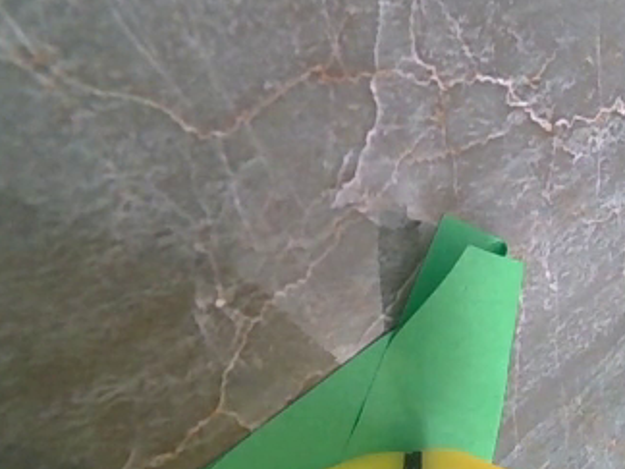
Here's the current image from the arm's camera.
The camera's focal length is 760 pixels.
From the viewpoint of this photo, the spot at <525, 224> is 4 inches away.
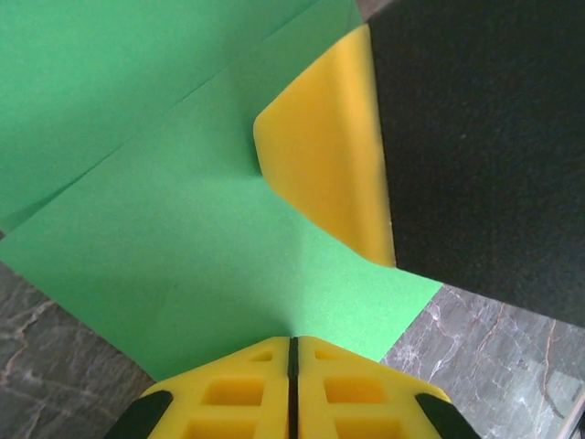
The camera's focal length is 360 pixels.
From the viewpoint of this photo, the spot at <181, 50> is 3 inches away.
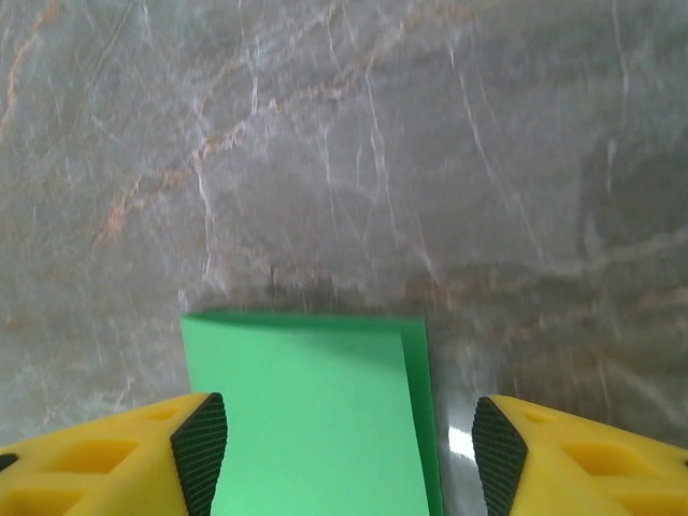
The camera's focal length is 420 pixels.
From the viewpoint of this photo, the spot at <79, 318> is 8 inches away.
